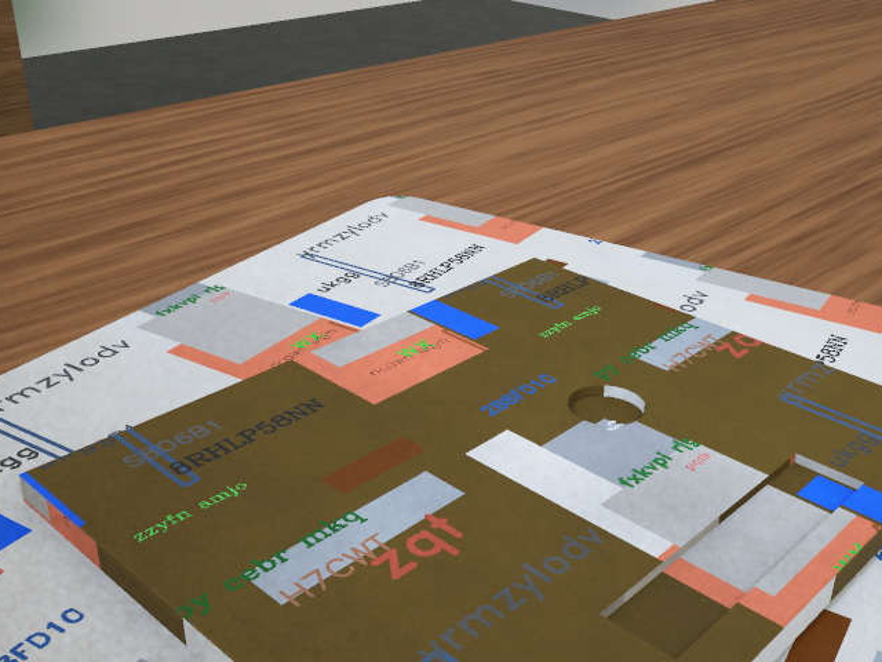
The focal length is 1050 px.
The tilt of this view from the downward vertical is 63°.
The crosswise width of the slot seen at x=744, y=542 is 0.02 meters.
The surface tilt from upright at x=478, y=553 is 90°.
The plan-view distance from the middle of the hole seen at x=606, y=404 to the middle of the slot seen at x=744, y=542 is 0.07 meters.
